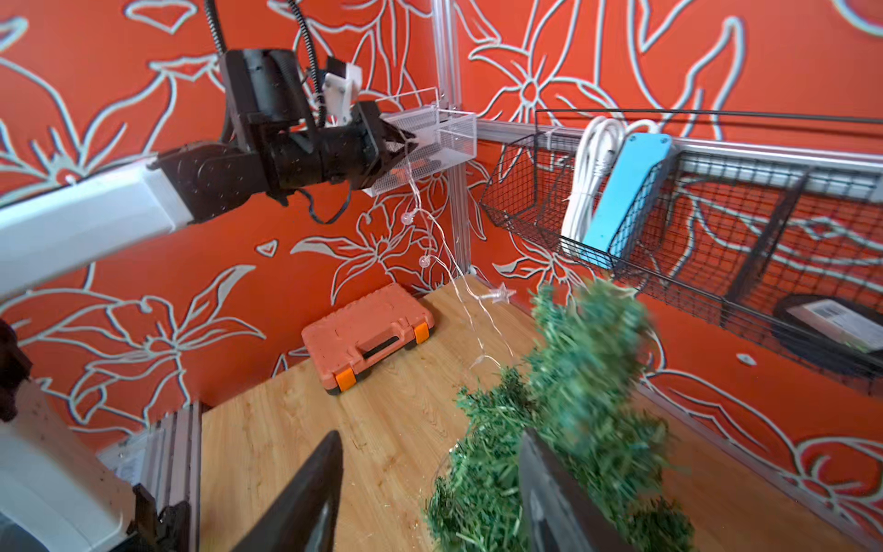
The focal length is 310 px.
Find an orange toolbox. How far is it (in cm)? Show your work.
Pixel: (384, 320)
Endpoints: (314, 364), (423, 306)
Size in pixels = √((423 − 314)² + (364 − 306)²) = 123 px
Actual size ≈ 26.5 cm
Depth = focal length × actual size / size in pixels = 310 × 26.5 / 123 = 66.8 cm
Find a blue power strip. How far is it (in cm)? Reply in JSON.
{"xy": [645, 148], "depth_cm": 37.7}
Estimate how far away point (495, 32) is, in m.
0.579
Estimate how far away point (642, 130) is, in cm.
40.6
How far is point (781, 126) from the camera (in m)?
0.327
